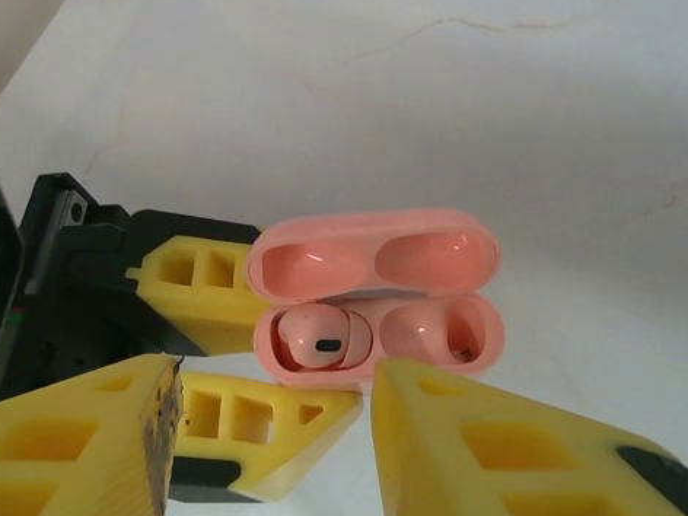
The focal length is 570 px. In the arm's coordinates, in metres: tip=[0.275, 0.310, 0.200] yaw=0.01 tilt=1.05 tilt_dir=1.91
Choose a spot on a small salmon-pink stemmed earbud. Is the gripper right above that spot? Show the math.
Small salmon-pink stemmed earbud: at (322, 337)
Where the gripper would land: (493, 447)
Gap right in the picture ≈ -0.010 m
Gap up in the picture ≈ 0.017 m
Picture right, in the arm's axes = (cos(yaw), sin(yaw)) = (cos(0.01), sin(0.01)) = (1.000, 0.010)
Picture up, in the arm's axes = (-sin(yaw), cos(yaw)) = (-0.010, 1.000)
Move = gap right × picture right + gap up × picture up = -0.010 × (1.000, 0.010) + 0.017 × (-0.010, 1.000) = (-0.010, 0.017) m
Goal = tip + move = (0.275, 0.310) + (-0.010, 0.017) = (0.265, 0.327) m
Length of the move = √((-0.010)² + 0.017²) = 0.01972 m
Lined up (within 0.02 m)? 0.01972 < 0.02, so yes
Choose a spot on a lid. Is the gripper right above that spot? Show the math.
Lid: at (433, 251)
Where the gripper would land: (493, 447)
Gap right in the picture ≈ 0.017 m (measured parallel to the ground, though from here the point appears left of the landing spot)
Gap up in the picture ≈ 0.035 m
Picture right, in the arm's axes = (cos(yaw), sin(yaw)) = (cos(0.01), sin(0.01)) = (1.000, 0.010)
Picture up, in the arm's axes = (-sin(yaw), cos(yaw)) = (-0.010, 1.000)
Move = gap right × picture right + gap up × picture up = 0.017 × (1.000, 0.010) + 0.035 × (-0.010, 1.000) = (0.017, 0.035) m
Goal = tip + move = (0.275, 0.310) + (0.017, 0.035) = (0.292, 0.345) m
Length of the move = √(0.017² + 0.035²) = 0.039 m
Lined up (within 0.02 m)? 0.039 ≥ 0.02, so no
